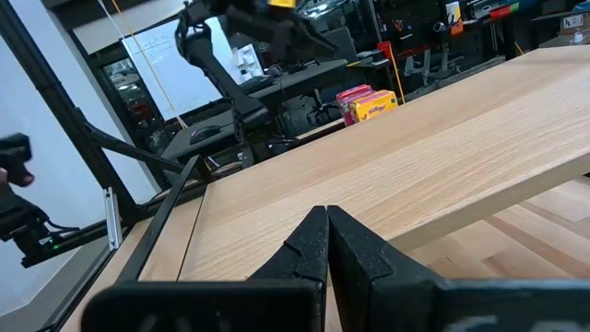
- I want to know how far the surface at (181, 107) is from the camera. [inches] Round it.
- 137 in.
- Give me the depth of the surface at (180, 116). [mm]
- 3507 mm.
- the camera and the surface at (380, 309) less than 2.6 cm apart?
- No.
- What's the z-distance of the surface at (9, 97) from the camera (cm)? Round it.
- 215 cm.
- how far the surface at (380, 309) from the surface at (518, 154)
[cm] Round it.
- 15 cm.
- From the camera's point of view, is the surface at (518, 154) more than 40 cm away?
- No.
